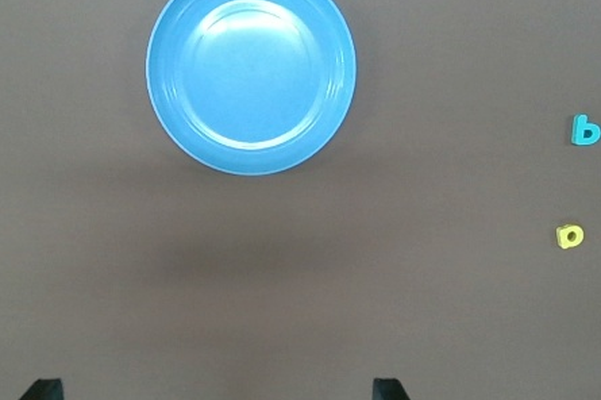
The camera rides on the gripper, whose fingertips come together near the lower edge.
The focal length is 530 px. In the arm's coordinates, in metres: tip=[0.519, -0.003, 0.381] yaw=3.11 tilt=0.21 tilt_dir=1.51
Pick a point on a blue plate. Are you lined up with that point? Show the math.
Blue plate: pixel (251, 69)
Going straight down, the gripper lands at: (243, 144)
Offset right in the picture ≈ 0.010 m
Offset up in the picture ≈ 0.072 m
Picture right, in the arm's axes = (cos(yaw), sin(yaw)) = (cos(3.11), sin(3.11)) = (-1.000, 0.032)
Picture up, in the arm's axes = (-sin(yaw), cos(yaw)) = (-0.032, -1.000)
Move = offset right · picture right + offset up · picture up = 0.010 · (-1.000, 0.032) + 0.072 · (-0.032, -1.000) = (-0.012, -0.072) m
Target = tip + move = (0.519, -0.003) + (-0.012, -0.072) = (0.507, -0.075) m
Length of the move = √((-0.012)² + (-0.072)²) = 0.073 m
Lined up (within 0.02 m)? 0.073 ≥ 0.02, so no
